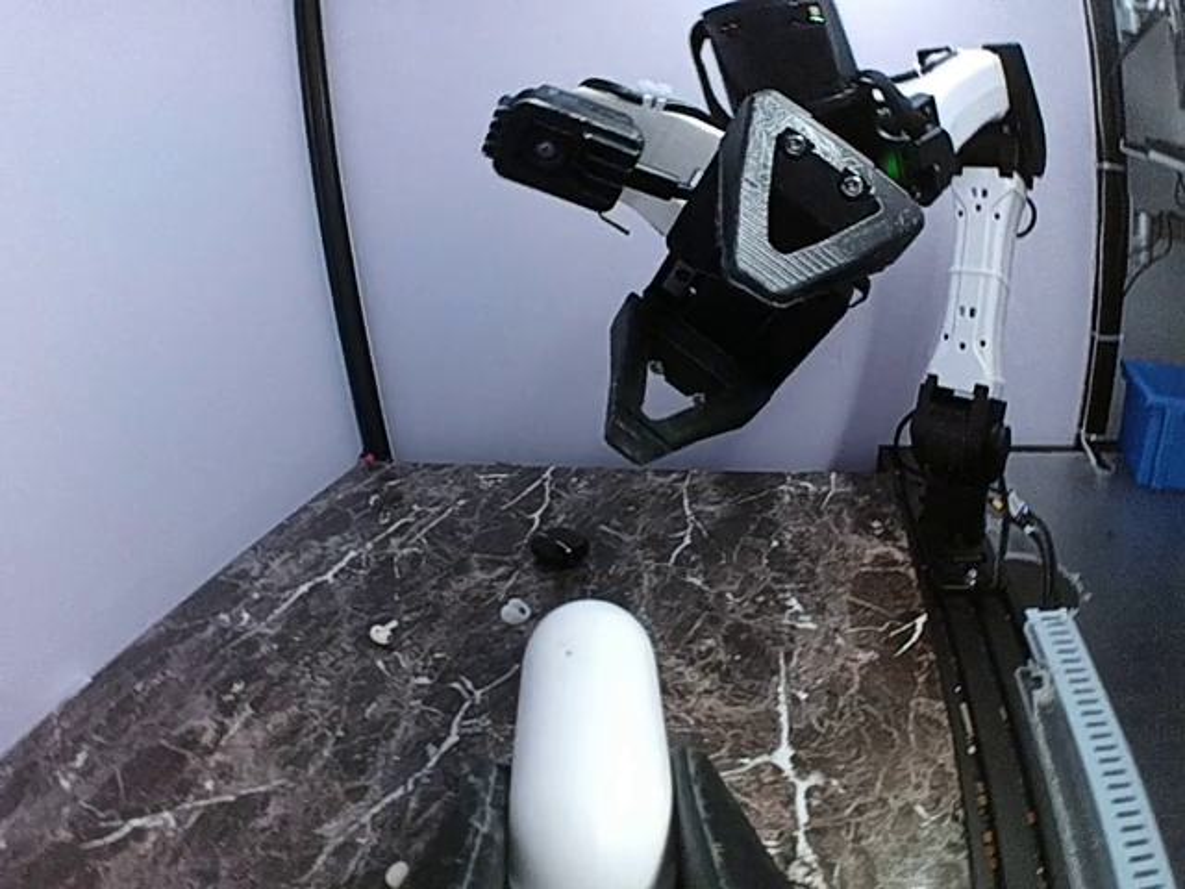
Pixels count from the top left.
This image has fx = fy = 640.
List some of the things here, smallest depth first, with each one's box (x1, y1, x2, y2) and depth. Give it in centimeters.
1. small white object: [509, 600, 672, 889], 7.3 cm
2. small white object: [368, 620, 398, 646], 49.3 cm
3. small white object: [500, 598, 531, 626], 51.1 cm
4. small black object: [530, 528, 589, 570], 58.1 cm

